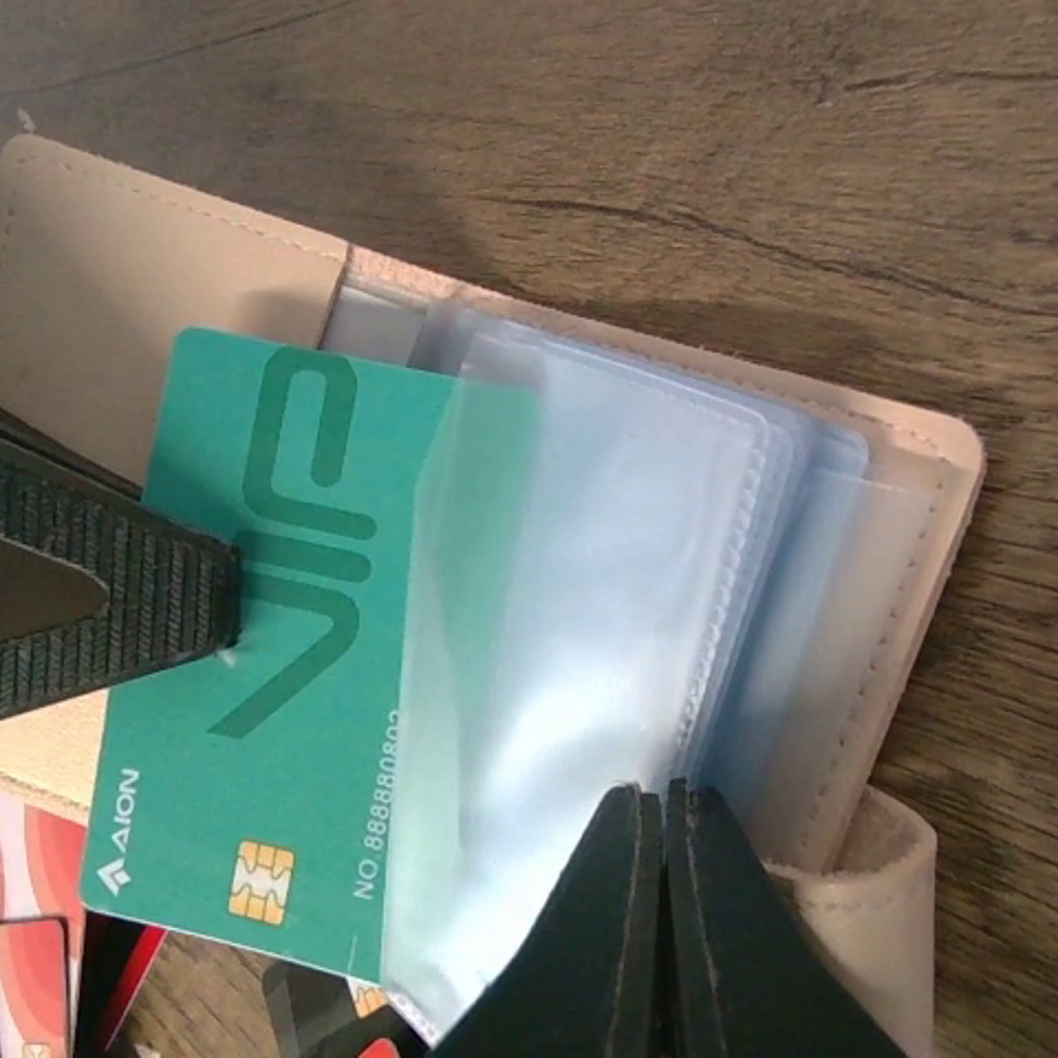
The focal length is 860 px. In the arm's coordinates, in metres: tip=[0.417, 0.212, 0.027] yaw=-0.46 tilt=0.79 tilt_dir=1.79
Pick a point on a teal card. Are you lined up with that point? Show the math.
Teal card: at (243, 794)
Spot straight below the gripper: (668, 837)
Gap right in the image ≈ -0.062 m
Gap up in the image ≈ 0.002 m
Image right, in the arm's axes = (cos(yaw), sin(yaw)) = (cos(-0.46), sin(-0.46)) = (0.896, -0.444)
Image up, in the arm's axes = (-sin(yaw), cos(yaw)) = (0.444, 0.896)
Move = gap right × image right + gap up × image up = -0.062 × (0.896, -0.444) + 0.002 × (0.444, 0.896) = (-0.055, 0.029) m
New position = tip + move = (0.417, 0.212) + (-0.055, 0.029) = (0.362, 0.241) m
Length of the move = √((-0.055)² + 0.029²) = 0.062 m
Lined up (within 0.02 m)? 0.062 ≥ 0.02, so no
